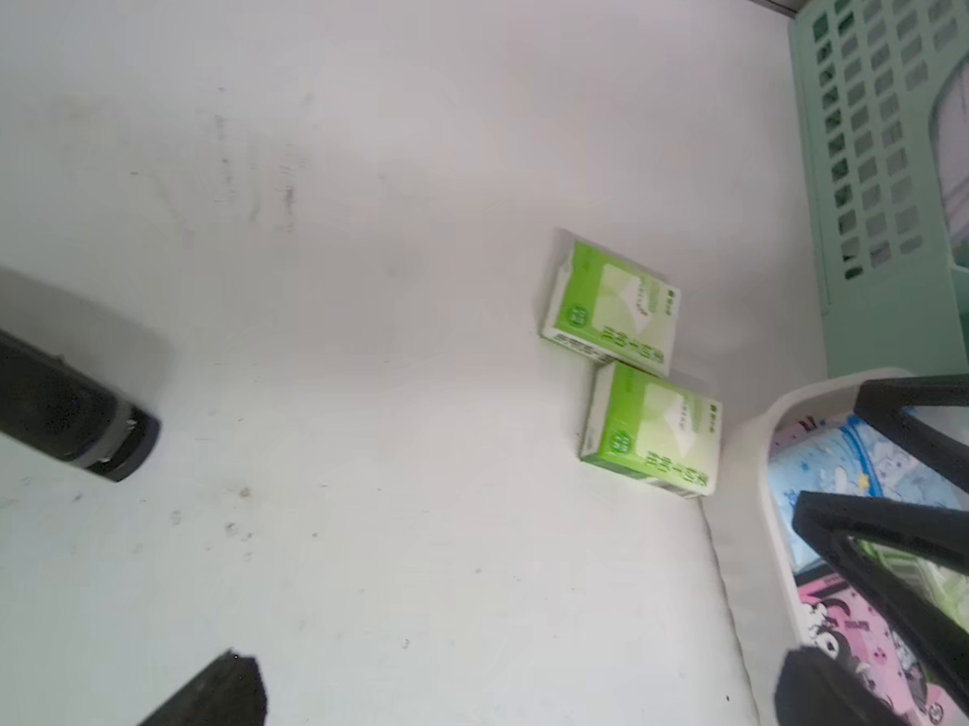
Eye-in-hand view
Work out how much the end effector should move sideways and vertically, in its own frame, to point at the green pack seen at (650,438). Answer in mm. right 69 mm / down 80 mm
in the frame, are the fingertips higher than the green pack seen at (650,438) no
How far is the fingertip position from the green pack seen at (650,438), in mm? 215 mm
